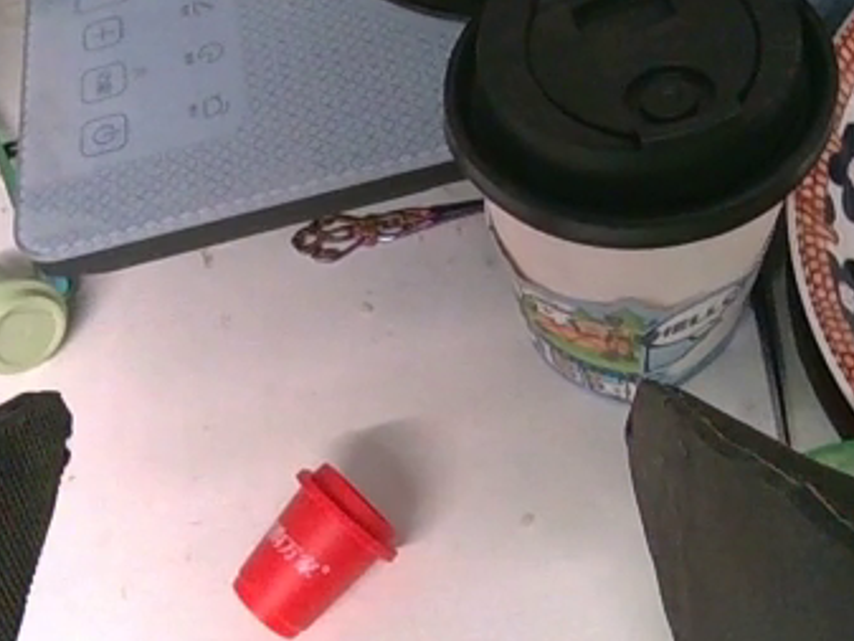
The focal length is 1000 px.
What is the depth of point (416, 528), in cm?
30.1
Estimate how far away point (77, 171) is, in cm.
34.1
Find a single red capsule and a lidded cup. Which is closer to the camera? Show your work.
Single red capsule: at (310, 553), depth ≈ 27.4 cm
Lidded cup: at (637, 140), depth ≈ 20.4 cm
Compare the depths: 20.4 < 27.4
Answer: lidded cup
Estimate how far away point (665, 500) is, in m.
0.134
